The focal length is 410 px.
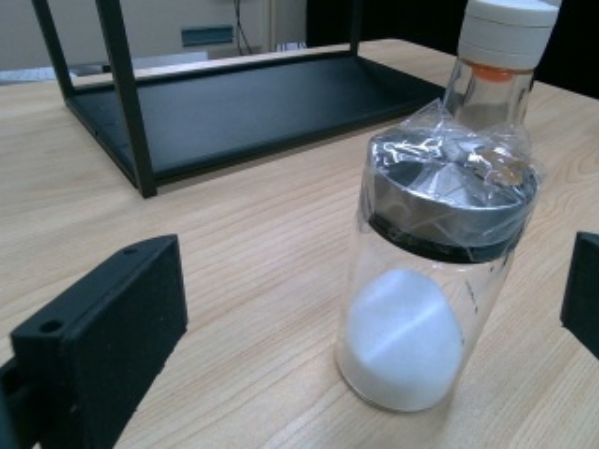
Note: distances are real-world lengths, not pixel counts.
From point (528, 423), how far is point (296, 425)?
0.340 ft

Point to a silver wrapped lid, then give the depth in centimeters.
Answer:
(452,197), 12.6 centimeters

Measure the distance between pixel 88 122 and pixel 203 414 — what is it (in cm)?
31.6

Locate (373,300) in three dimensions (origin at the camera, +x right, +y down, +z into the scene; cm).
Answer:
(2.9, 2.9, 15.5)

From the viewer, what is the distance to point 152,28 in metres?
1.567

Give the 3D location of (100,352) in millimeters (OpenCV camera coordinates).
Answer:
(-31, 20, 65)

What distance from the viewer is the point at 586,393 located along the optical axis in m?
0.187

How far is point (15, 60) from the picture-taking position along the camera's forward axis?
4.382ft

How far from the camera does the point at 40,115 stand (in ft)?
1.395

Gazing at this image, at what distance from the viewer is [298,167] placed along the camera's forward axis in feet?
1.215

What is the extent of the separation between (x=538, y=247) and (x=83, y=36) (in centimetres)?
158.6

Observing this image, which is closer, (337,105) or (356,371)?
(356,371)

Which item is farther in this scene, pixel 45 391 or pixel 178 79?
pixel 178 79

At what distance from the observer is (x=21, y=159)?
34.8 centimetres

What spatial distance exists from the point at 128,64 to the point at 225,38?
168.9 centimetres

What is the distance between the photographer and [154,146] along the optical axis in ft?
1.161

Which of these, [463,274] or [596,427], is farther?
[596,427]

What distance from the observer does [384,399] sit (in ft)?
0.578
